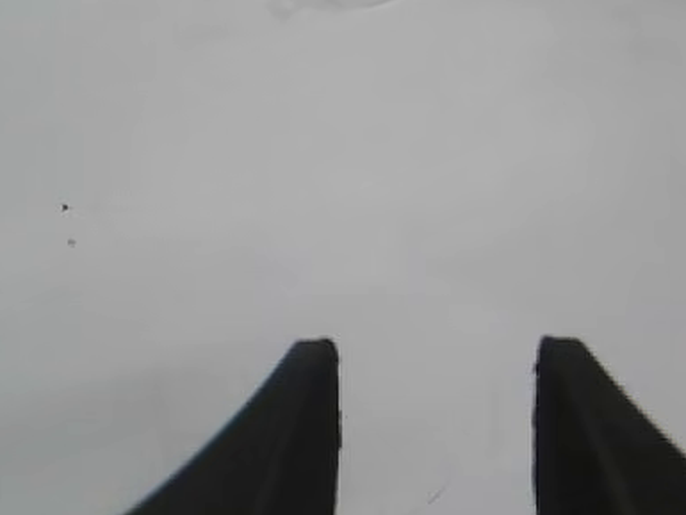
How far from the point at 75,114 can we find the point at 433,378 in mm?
218

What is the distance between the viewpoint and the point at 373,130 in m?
0.437

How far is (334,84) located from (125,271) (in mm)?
132

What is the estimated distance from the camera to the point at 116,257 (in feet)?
1.384

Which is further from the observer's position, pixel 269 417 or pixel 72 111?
pixel 72 111

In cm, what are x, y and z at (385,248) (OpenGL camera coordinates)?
(1.9, 0.4, -41.0)

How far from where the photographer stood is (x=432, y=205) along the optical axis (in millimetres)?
416

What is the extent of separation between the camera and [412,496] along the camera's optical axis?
362 mm

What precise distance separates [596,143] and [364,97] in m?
0.114

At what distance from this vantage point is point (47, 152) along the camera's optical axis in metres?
0.450

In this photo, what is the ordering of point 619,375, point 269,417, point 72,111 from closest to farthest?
point 269,417 < point 619,375 < point 72,111

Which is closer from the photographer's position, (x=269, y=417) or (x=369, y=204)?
(x=269, y=417)

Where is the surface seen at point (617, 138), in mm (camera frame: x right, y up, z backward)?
(129, 56, -423)

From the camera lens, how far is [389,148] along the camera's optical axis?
0.432 meters

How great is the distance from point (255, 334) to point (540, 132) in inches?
6.35

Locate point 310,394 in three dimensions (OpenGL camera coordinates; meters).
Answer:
(-0.003, -0.015, -0.105)

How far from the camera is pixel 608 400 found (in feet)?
0.334

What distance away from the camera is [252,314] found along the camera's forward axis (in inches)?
15.88

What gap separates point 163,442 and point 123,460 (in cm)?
1.6

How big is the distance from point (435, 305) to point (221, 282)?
9.4 centimetres

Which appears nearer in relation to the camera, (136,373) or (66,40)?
(136,373)

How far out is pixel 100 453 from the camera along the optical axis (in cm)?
38.6

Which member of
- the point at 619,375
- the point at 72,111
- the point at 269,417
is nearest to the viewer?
the point at 269,417
